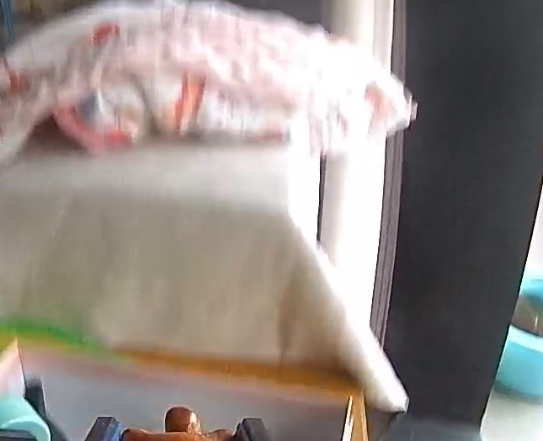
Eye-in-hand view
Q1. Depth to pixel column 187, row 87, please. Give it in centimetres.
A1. 46.3 centimetres.

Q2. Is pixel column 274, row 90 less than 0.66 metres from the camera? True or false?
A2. True.

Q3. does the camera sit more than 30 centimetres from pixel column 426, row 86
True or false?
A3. True.

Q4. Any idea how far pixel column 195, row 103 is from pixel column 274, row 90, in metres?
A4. 0.062 metres.

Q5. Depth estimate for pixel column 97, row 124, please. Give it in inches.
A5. 18.1 inches.

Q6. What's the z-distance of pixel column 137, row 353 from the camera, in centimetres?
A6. 46.7 centimetres.

